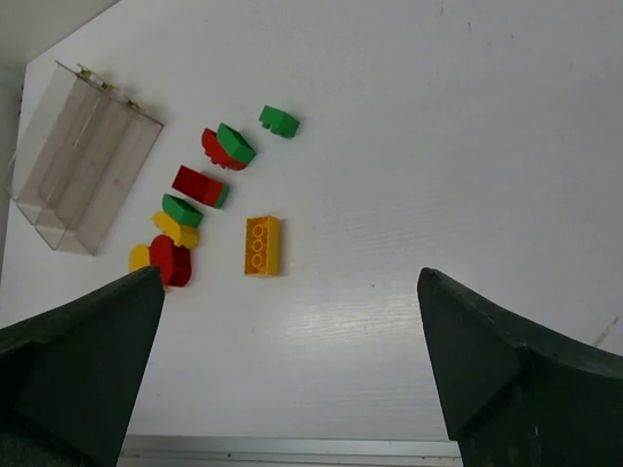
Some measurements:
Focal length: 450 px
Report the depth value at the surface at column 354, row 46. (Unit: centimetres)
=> 48.9 centimetres
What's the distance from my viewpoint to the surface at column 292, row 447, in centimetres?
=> 44.8 centimetres
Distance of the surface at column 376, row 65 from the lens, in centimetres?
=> 47.1 centimetres
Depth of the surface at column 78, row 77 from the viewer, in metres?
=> 0.678 metres
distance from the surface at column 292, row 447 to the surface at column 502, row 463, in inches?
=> 15.8 inches
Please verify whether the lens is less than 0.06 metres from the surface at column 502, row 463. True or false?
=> False
